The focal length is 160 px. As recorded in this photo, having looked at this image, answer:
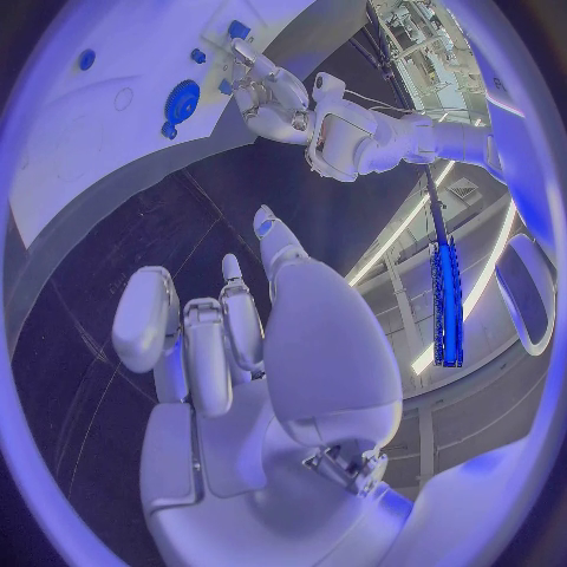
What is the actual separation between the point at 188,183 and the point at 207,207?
0.454 ft

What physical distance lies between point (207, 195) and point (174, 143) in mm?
545

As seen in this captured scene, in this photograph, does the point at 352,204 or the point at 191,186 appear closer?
the point at 191,186

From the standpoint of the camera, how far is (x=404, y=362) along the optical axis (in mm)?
1923

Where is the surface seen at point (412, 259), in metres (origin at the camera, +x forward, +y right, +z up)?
(2.279, 2.443, 0.348)

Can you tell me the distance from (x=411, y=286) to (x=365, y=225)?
1932 mm

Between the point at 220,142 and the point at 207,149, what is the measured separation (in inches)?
2.35

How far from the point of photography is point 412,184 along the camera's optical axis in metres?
1.063

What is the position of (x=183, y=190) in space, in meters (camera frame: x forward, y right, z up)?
(0.626, -0.444, 0.348)

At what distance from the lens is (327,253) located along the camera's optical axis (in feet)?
4.258

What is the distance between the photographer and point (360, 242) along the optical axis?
127.9cm

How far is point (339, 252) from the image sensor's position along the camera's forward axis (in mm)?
1307

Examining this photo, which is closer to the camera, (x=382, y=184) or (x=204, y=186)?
(x=204, y=186)

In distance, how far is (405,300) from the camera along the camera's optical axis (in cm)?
197.2

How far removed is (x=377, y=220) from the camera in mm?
1190

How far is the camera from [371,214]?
116.3 centimetres

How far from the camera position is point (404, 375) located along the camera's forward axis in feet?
6.003

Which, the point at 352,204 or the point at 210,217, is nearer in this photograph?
the point at 210,217

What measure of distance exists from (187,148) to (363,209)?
1.265 metres

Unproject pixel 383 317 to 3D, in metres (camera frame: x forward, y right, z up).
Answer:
(2.460, 1.869, -0.485)

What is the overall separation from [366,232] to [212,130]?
131.7 cm
